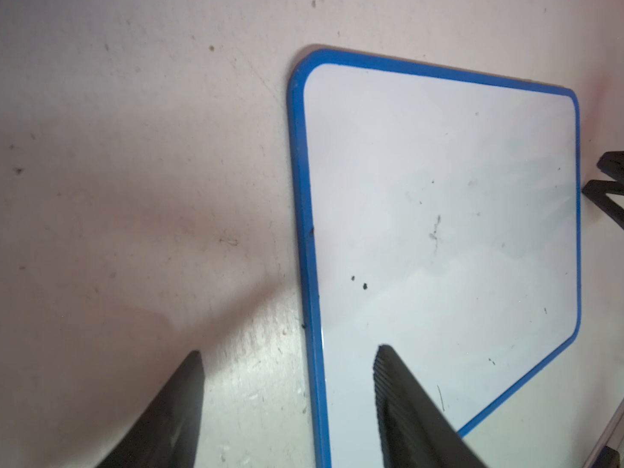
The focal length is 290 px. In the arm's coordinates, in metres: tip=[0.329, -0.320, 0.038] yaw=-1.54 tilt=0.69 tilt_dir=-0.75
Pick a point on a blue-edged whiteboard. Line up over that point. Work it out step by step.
Blue-edged whiteboard: at (436, 156)
Going straight down, the gripper lands at: (248, 341)
Error right in the picture ≈ 0.114 m
Error up in the picture ≈ 0.077 m
Picture right, in the arm's axes = (cos(yaw), sin(yaw)) = (cos(-1.54), sin(-1.54)) = (0.031, -1.000)
Picture up, in the arm's axes = (-sin(yaw), cos(yaw)) = (1.000, 0.031)
Move = error right · picture right + error up · picture up = 0.114 · (0.031, -1.000) + 0.077 · (1.000, 0.031) = (0.081, -0.112) m
New position = tip + move = (0.329, -0.320) + (0.081, -0.112) = (0.410, -0.432) m
Length of the move = √(0.081² + (-0.112)²) = 0.138 m
Already lined up (within 0.02 m)? 0.138 ≥ 0.02, so no
